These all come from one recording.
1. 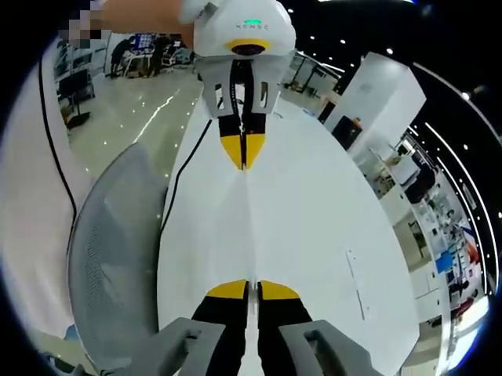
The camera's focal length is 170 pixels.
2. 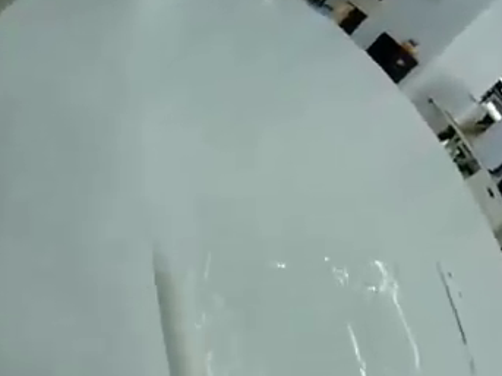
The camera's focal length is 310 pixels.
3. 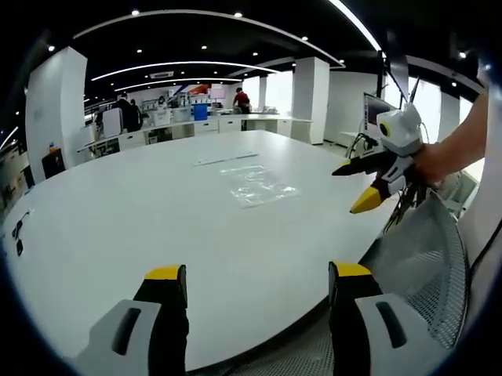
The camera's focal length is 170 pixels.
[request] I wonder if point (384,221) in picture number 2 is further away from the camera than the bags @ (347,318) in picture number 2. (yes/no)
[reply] yes
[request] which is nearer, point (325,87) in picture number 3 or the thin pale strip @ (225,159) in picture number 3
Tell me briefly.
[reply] Closer: the thin pale strip @ (225,159) in picture number 3
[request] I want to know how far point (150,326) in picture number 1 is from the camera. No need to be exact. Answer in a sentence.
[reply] Point (150,326) in picture number 1 sits about 21 cm away.
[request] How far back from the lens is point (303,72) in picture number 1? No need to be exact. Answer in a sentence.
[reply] I'd say 447 cm.
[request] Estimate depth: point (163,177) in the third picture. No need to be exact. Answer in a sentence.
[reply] Point (163,177) in the third picture sits about 49 cm away.
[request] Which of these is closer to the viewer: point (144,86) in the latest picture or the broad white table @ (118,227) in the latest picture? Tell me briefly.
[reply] The broad white table @ (118,227) in the latest picture.
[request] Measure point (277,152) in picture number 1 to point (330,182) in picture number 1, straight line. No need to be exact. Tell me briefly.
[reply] Best guess: 29 cm.
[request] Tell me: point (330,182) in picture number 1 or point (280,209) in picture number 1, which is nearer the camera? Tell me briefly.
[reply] Closer: point (280,209) in picture number 1
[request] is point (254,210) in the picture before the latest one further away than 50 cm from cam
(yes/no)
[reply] no
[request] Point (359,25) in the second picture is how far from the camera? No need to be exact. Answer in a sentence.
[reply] The camera is 283 cm from point (359,25) in the second picture.
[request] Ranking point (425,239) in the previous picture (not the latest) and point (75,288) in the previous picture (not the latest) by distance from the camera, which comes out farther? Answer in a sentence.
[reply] Point (425,239) in the previous picture (not the latest) is the farther one.
